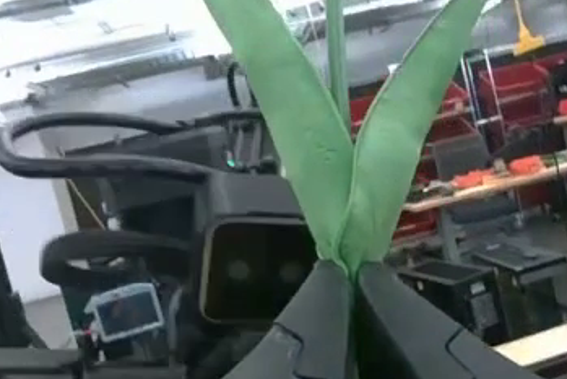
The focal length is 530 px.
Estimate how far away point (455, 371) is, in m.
0.063
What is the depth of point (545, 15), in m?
4.808
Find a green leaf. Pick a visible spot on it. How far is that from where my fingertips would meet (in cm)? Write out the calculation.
Where the fingertips would meet: at (352, 277), depth ≈ 10.9 cm
Green leaf: at (402, 127), depth ≈ 11.7 cm
Ahead = object depth − fingertip depth = 11.7 − 10.9 = 0.8 cm
Right of the fingertips ≈ 1.2 cm
Down from the fingertips ≈ -3.2 cm
Total distance = √(ahead² + right² + down²) = √(0.8² + 1.2² + (-3.2)²) = 3.5 cm
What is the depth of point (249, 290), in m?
0.189
